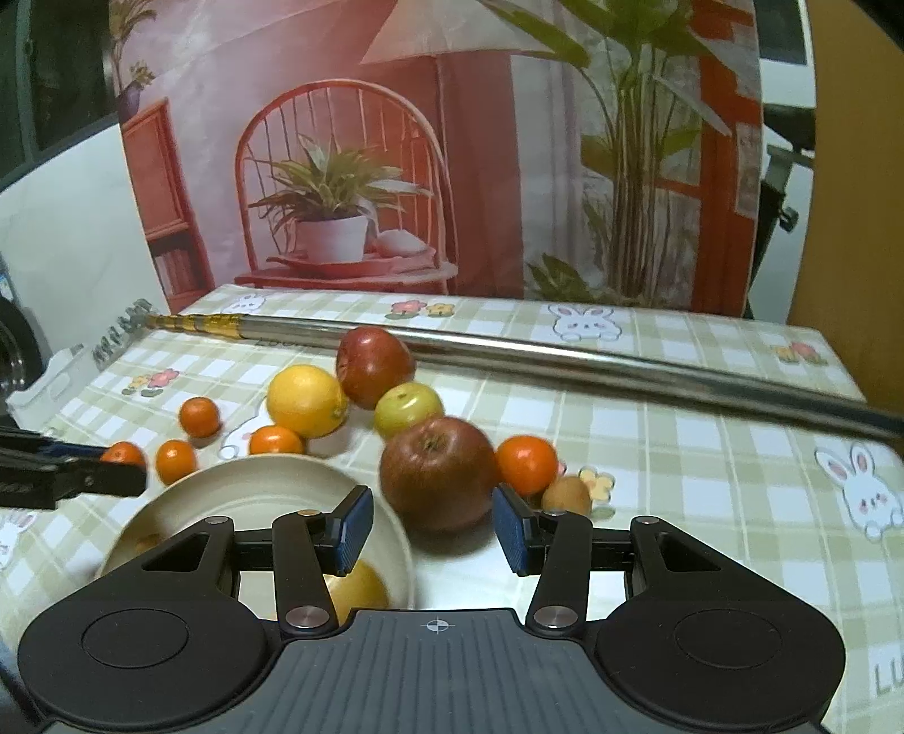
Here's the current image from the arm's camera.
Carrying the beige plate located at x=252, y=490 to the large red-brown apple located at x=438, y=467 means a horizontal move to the right in the frame.
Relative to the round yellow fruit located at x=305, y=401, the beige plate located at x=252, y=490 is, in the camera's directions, 31 mm to the left, 59 mm down and 27 mm back.
